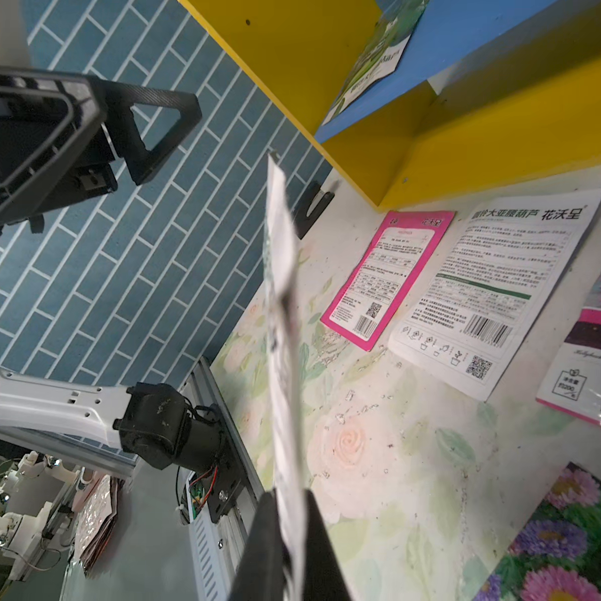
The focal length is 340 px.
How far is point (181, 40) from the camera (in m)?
0.634
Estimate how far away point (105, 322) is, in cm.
70.7
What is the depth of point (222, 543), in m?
0.400
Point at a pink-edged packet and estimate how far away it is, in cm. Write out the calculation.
Location: (366, 303)
Opposite edges: (344, 336), (423, 211)
Size in pixels = √((423 - 344)² + (336 - 211)²) = 148 px
Physical size ≈ 17.4 cm
Depth = focal length × physical size / size in pixels = 340 × 17.4 / 148 = 40.0 cm
